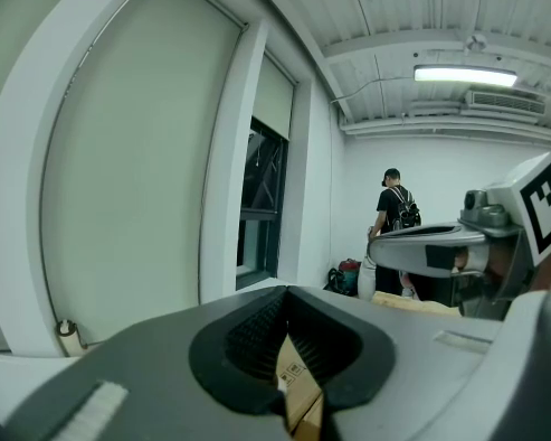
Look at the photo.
1. Need depth of pixel (370, 274) from the camera.
2.02 meters.
2. Need depth of pixel (300, 132) from the camera.
1.56 meters.
3. Need depth of pixel (291, 67) from the camera.
1.34 meters.
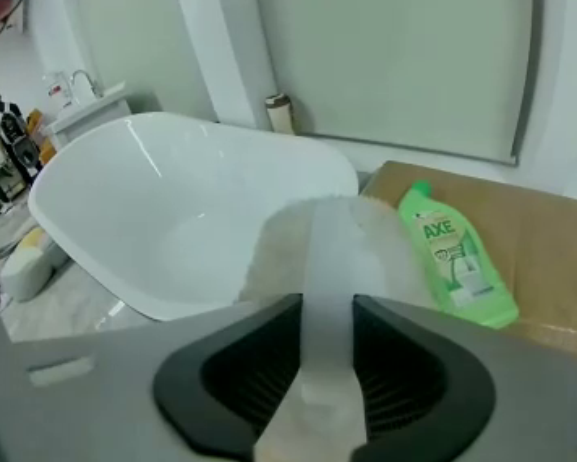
4. Need depth of the tub at (172, 187) from the camera.
1.11 meters.
5. Need depth of pixel (388, 10) from the camera.
0.42 meters.
6. Need depth of pixel (159, 49) from the camera.
0.99 meters.
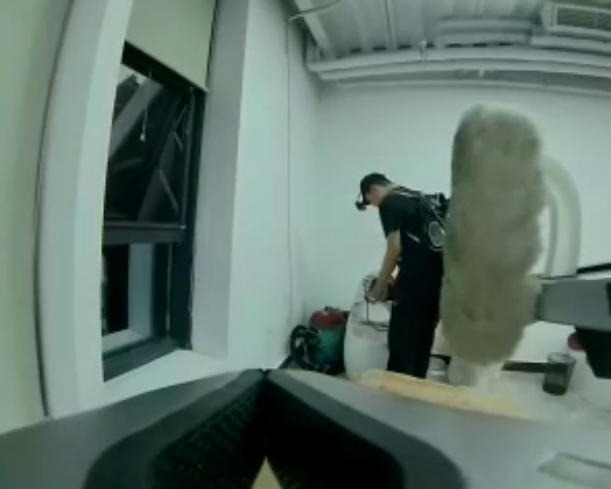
7. Need depth of pixel (386, 334) from the camera.
2.34 meters.
8. Need depth of the duster at (496, 228) from the camera.
0.19 meters.
9. Need depth of pixel (384, 52) from the camera.
2.34 meters.
